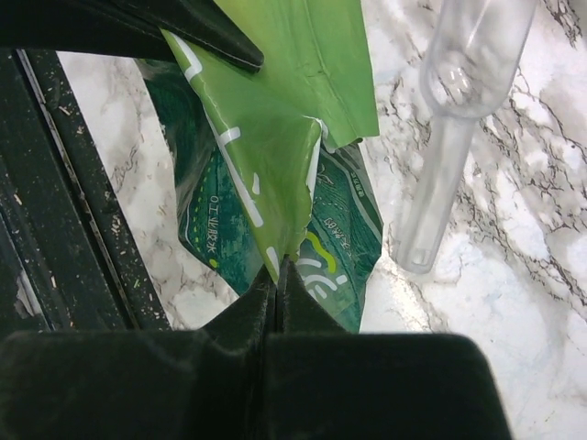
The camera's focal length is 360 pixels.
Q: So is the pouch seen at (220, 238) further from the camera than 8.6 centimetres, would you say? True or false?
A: true
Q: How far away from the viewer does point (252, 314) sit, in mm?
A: around 91 millimetres
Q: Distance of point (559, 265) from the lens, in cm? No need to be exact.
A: around 28 centimetres
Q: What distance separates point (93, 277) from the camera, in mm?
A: around 301 millimetres
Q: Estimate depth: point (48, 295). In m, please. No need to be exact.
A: around 0.30 metres
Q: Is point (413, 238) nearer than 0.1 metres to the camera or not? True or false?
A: false
